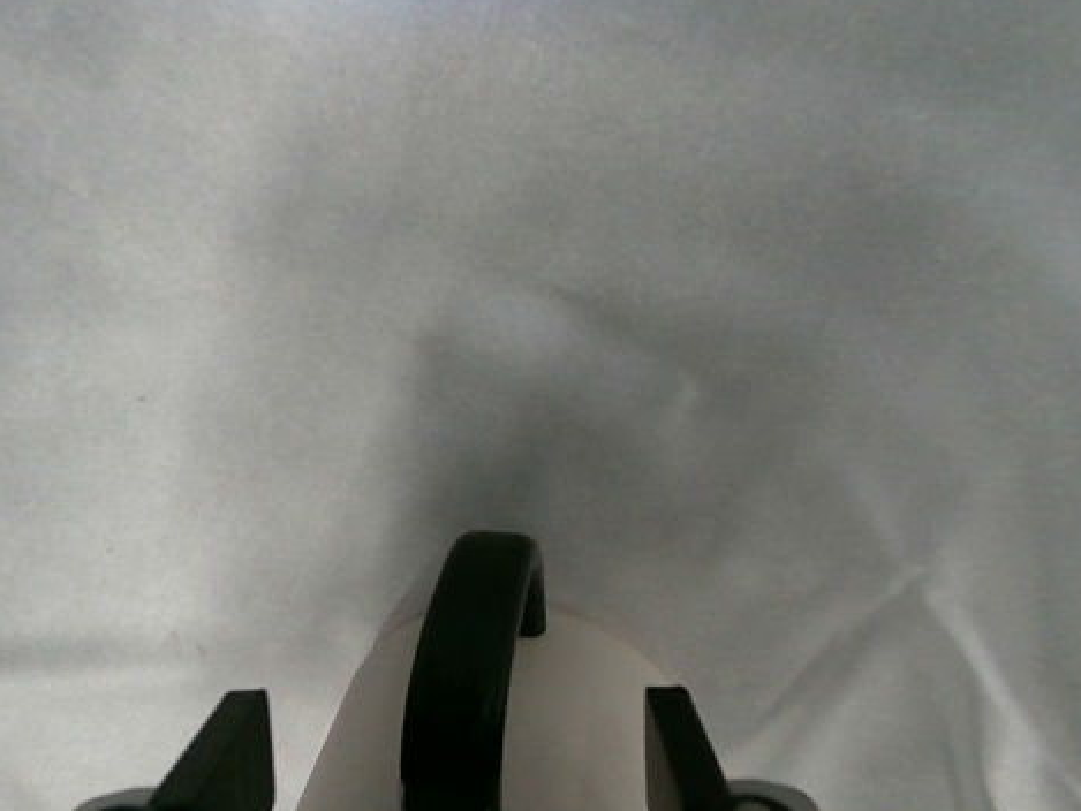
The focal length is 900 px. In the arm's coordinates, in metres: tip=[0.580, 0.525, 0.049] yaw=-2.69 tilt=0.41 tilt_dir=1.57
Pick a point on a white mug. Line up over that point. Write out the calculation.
White mug: at (466, 807)
Going straight down, the gripper lands at: (458, 719)
Offset right in the picture ≈ 0.010 m
Offset up in the picture ≈ 0.018 m, after correcting for the viewing angle (in raw pixels, the point is below the landing spot)
Picture right, in the arm's axes = (cos(yaw), sin(yaw)) = (cos(-2.69), sin(-2.69)) = (-0.900, -0.436)
Picture up, in the arm's axes = (-sin(yaw), cos(yaw)) = (0.436, -0.900)
Move = offset right × picture right + offset up × picture up = 0.010 × (-0.900, -0.436) + 0.018 × (0.436, -0.900) = (-0.001, -0.021) m
Target = tip + move = (0.580, 0.525) + (-0.001, -0.021) = (0.579, 0.504) m
Distance to move = √((-0.001)² + (-0.021)²) = 0.021 m
Lined up before moving (within 0.02 m)? 0.021 ≥ 0.02, so no
